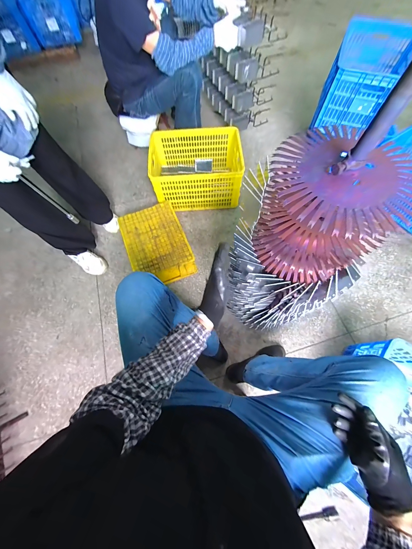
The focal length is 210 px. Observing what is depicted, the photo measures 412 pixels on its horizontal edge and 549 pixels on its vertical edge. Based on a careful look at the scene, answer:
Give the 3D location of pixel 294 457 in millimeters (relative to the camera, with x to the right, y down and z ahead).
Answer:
(173, 360, 412)

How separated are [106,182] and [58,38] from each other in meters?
1.033

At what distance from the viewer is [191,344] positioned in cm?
43.9

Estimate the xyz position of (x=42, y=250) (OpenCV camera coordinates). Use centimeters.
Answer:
(-82.2, -12.1, 105.3)

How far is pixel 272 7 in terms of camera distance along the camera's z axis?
0.795 m

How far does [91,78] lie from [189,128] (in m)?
1.036

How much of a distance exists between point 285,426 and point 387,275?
0.931 m

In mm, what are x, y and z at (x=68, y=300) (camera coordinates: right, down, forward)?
(-644, 123, 978)

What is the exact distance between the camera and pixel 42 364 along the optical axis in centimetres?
86.5

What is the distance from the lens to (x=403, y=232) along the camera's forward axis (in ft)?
3.481

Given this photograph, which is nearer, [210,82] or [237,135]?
[237,135]

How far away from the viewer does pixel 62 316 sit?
952mm

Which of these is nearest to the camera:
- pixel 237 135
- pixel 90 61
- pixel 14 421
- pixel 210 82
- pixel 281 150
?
pixel 281 150

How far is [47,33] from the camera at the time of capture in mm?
1294

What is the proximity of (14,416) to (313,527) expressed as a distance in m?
1.098

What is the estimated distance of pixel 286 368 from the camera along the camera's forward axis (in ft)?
2.200

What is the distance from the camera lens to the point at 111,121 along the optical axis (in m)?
1.362

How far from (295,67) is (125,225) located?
1506mm

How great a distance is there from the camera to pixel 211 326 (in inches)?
18.09

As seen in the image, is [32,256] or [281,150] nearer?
[281,150]

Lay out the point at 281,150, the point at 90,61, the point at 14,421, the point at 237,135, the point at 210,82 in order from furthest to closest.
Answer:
1. the point at 90,61
2. the point at 210,82
3. the point at 237,135
4. the point at 14,421
5. the point at 281,150

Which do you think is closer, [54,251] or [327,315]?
[327,315]

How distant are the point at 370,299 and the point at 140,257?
1.084 meters
